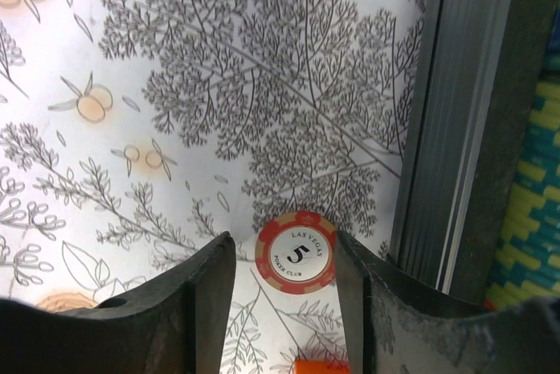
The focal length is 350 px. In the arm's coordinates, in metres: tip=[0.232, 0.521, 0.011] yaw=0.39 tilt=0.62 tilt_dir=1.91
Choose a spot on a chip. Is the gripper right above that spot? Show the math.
Chip: pixel (296, 241)
Going straight down, the gripper lands at: (284, 236)
Error right in the image: about 0.006 m
Error up in the image: about -0.002 m
Image right, in the arm's axes = (cos(yaw), sin(yaw)) = (cos(0.39), sin(0.39)) = (0.925, 0.380)
Image up, in the arm's axes = (-sin(yaw), cos(yaw)) = (-0.380, 0.925)
Move = error right * image right + error up * image up = 0.006 * (0.925, 0.380) + (-0.002) * (-0.380, 0.925) = (0.006, 0.000) m
Goal = tip + move = (0.232, 0.521) + (0.006, 0.000) = (0.238, 0.521) m
Length of the move = sqrt(0.006^2 + 0.000^2) = 0.006 m
Lined up (within 0.02 m)? 0.006 < 0.02, so yes
